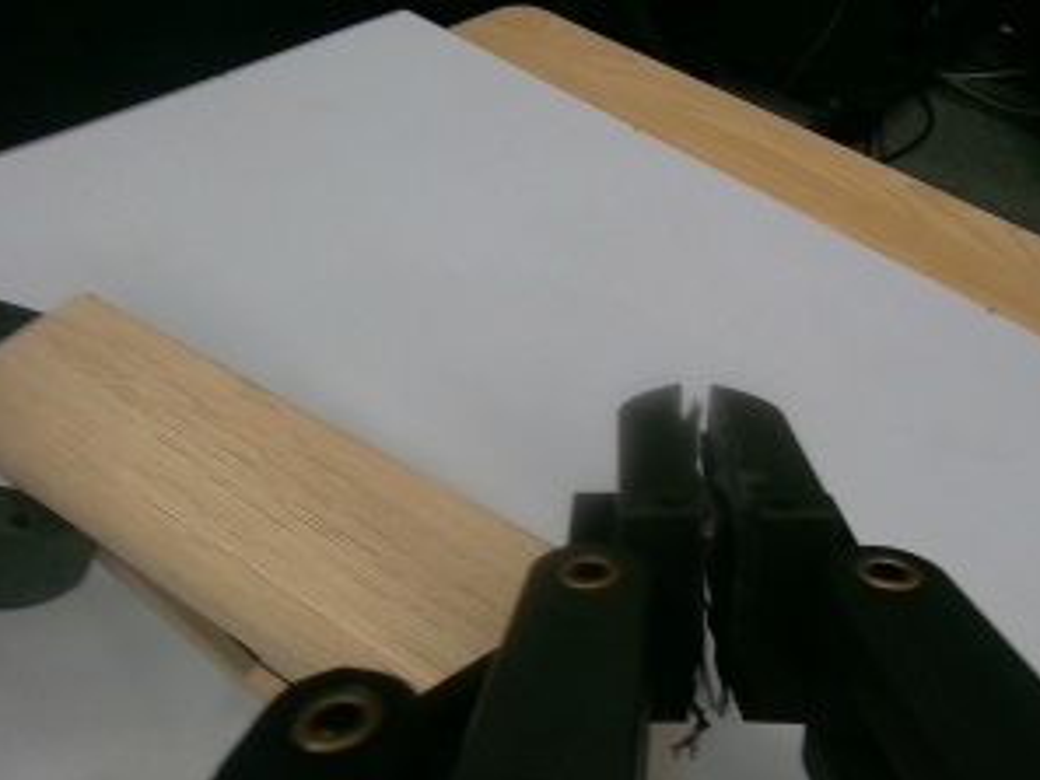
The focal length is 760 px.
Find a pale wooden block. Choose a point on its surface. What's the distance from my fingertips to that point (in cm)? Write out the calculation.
Where the fingertips would meet: at (678, 463), depth ≈ 11.2 cm
Pale wooden block: at (348, 568), depth ≈ 10.7 cm
Forward = object depth − fingertip depth = 10.7 − 11.2 = -0.5 cm
Right of the fingertips ≈ -4.7 cm
Down from the fingertips ≈ 1.4 cm
Straight-line distance = √(forward² + right² + down²) = √((-0.5)² + (-4.7)² + 1.4²) = 4.9 cm
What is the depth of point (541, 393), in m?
0.280
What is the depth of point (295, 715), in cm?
5.5
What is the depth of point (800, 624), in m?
0.077
